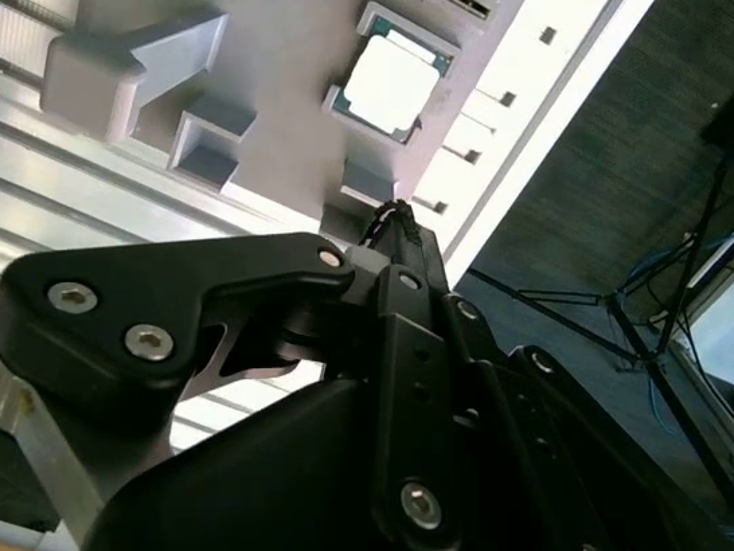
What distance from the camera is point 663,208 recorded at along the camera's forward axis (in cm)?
124.7

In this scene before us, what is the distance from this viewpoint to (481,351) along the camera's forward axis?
114mm

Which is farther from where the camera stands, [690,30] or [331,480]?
[690,30]

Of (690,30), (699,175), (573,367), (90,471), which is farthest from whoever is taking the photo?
(573,367)

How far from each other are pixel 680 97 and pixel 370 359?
4.159ft

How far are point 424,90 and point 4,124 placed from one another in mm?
265

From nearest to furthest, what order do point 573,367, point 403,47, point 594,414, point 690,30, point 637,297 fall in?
point 594,414, point 403,47, point 690,30, point 637,297, point 573,367

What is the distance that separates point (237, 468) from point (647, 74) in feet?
4.13

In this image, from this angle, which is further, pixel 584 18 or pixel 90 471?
pixel 584 18

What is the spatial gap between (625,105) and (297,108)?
1031 mm

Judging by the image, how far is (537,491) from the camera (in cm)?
7.6

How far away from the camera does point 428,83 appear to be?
0.958 feet

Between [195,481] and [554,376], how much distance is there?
8.3cm

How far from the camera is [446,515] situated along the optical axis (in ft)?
0.22

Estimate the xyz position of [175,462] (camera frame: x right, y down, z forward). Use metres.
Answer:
(-0.023, 0.023, 0.065)

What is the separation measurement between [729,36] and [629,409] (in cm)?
101.4

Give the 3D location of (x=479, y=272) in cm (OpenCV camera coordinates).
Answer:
(27.5, -0.8, 130.5)

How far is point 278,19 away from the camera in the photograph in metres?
0.29

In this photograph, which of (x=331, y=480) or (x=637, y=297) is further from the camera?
(x=637, y=297)

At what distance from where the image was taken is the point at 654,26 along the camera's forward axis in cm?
103.8

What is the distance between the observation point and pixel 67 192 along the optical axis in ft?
1.17

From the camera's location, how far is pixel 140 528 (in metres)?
0.06

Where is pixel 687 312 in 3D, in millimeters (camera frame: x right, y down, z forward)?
(765, 89, 1261)
